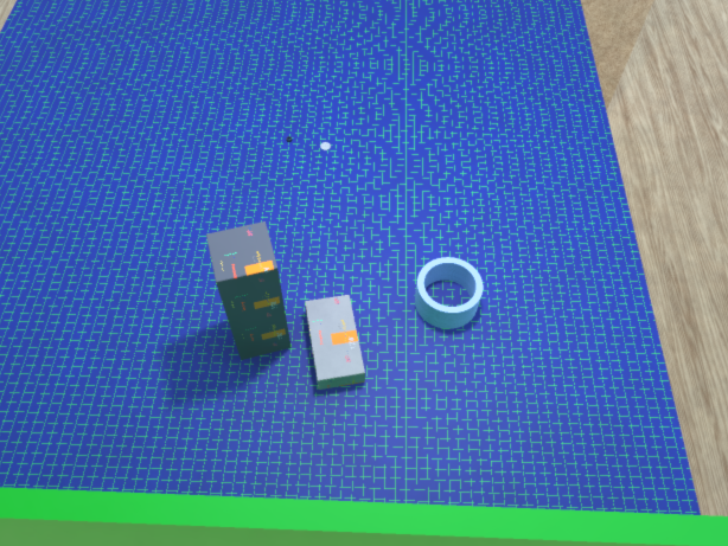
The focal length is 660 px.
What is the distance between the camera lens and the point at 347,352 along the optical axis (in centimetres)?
91.8

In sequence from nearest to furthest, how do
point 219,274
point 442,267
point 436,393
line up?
point 219,274 → point 436,393 → point 442,267

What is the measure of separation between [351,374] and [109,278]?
1.353ft

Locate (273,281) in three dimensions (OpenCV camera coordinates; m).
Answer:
(-0.110, 0.010, 0.801)

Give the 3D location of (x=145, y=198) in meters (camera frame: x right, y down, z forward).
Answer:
(-0.365, -0.124, 1.103)

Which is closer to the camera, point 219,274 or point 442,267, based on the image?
point 219,274

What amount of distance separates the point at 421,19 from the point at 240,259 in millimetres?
824

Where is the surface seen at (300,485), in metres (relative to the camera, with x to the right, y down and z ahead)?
(-0.082, 0.273, 0.849)

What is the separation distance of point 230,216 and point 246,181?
0.08 m

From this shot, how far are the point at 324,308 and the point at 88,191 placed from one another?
0.47 m

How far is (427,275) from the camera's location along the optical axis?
0.98 meters

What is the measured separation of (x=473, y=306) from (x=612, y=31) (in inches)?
60.28

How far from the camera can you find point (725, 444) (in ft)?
5.88

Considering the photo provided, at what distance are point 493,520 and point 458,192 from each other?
0.75 meters

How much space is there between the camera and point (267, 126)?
1200 millimetres

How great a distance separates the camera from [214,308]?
990 mm

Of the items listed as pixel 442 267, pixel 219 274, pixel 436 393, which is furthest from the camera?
pixel 442 267

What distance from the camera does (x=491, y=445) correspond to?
88.1 centimetres

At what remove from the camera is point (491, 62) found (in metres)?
1.30

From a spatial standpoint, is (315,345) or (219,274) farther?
(315,345)

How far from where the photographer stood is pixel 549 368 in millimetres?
944

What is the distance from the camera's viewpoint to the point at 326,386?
916 millimetres

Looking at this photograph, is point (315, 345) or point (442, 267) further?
point (442, 267)
